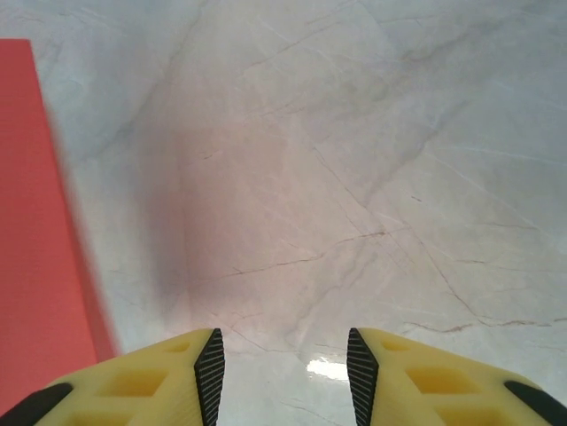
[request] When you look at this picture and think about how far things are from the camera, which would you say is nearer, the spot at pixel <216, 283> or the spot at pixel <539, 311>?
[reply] the spot at pixel <539, 311>
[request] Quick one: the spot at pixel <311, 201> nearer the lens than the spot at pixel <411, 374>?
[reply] no
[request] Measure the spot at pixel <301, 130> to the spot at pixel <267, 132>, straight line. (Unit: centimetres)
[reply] 2.3 cm
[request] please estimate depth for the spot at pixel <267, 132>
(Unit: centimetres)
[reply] 20.6 cm
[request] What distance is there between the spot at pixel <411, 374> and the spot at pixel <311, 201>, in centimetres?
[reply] 13.1 cm
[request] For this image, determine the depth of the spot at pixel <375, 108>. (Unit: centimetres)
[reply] 17.1 cm
